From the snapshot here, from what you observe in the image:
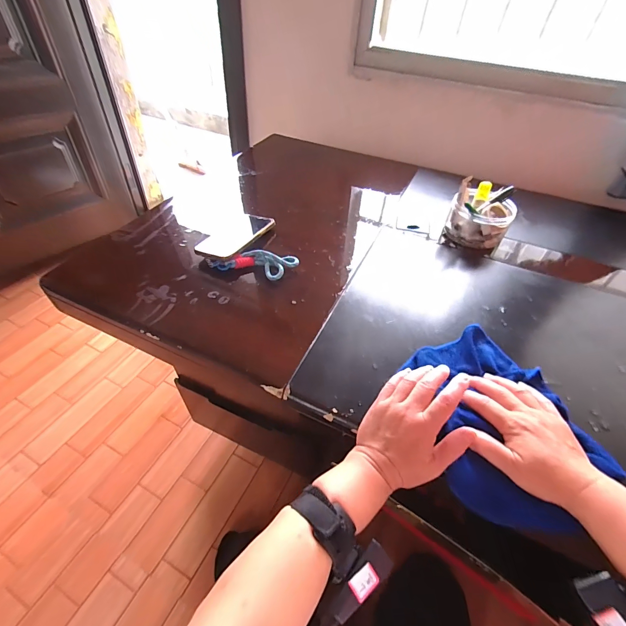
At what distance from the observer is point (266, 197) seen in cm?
113.8

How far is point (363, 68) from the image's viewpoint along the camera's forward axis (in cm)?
99.4

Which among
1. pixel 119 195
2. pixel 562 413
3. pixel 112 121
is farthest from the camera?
pixel 119 195

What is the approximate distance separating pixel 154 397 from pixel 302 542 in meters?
1.074

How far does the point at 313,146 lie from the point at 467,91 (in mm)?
442

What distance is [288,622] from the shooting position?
0.257 meters

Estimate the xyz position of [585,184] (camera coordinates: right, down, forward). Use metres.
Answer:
(0.742, -0.349, 0.905)

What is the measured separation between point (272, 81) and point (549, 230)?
38.53 inches

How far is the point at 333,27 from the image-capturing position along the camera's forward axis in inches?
37.89

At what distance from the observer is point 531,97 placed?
33.03 inches

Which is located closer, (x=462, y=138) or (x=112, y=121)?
(x=462, y=138)

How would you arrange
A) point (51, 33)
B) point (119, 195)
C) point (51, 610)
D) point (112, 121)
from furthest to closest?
point (119, 195) > point (112, 121) > point (51, 33) > point (51, 610)

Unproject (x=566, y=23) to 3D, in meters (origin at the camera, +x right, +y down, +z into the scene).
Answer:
(0.680, -0.776, 0.895)

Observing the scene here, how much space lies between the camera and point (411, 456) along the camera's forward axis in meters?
0.340

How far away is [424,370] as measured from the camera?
402 mm

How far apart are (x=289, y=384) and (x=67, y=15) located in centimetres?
185.8

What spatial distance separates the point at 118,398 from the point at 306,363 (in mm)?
1033

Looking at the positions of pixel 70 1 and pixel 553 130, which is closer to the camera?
pixel 553 130

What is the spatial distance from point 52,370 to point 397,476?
1435mm

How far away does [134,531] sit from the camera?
3.010ft

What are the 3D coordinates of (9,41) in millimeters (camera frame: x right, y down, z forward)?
(-1126, -1006, 1221)

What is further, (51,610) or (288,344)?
(51,610)

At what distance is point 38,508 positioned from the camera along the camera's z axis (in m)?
0.945
